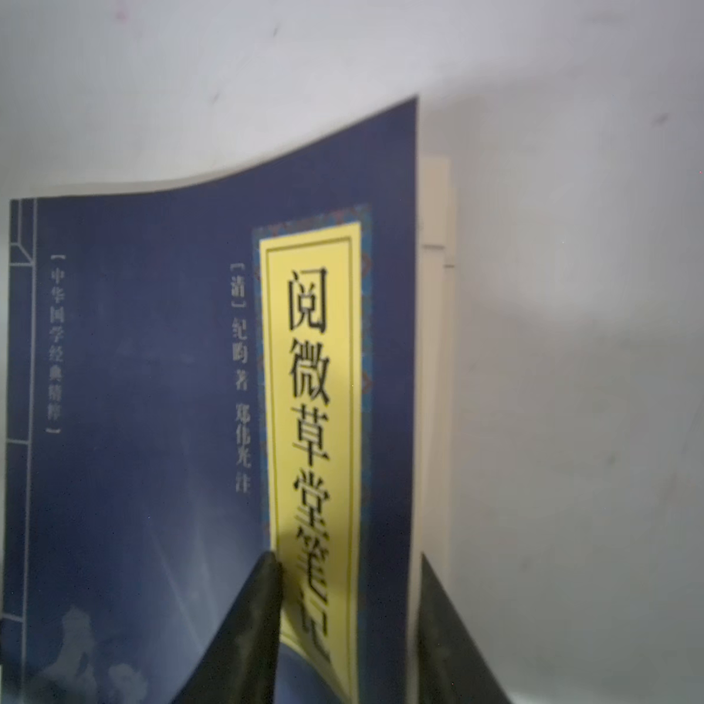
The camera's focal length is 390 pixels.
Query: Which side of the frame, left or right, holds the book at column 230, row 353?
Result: left
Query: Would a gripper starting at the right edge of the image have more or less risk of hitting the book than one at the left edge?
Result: less
